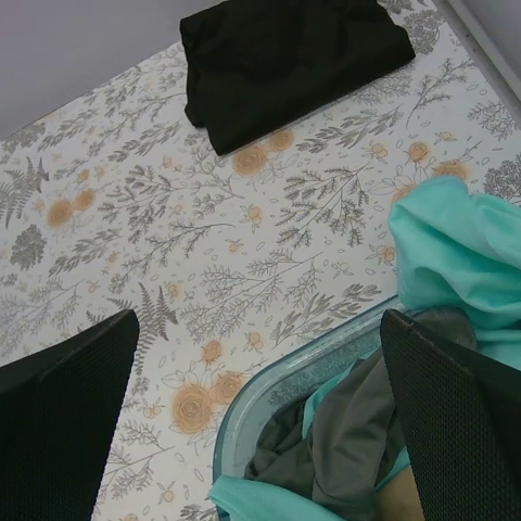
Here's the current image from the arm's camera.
Camera distance of the teal fabric at pixel column 245, row 499?
Answer: 26 centimetres
